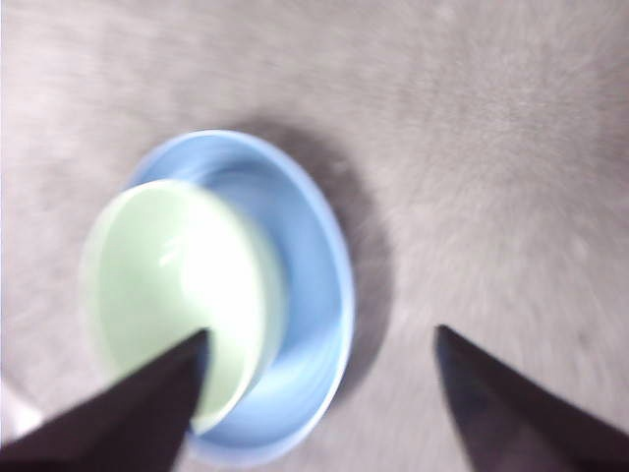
You're trying to reach the blue plate at <246, 169>. Move left or right? -> Left.
Ignoring left-right and up-down, how far ahead of the fingers along the gripper's axis is the blue plate at <246, 169>? Roughly is fine. Write numbers in words. -> Seventeen centimetres.
by how far is the blue plate at <246, 169> above or below the gripper axis in the wrist cam image
Roughly is fine. Write numbers in words. -> Up one centimetre.
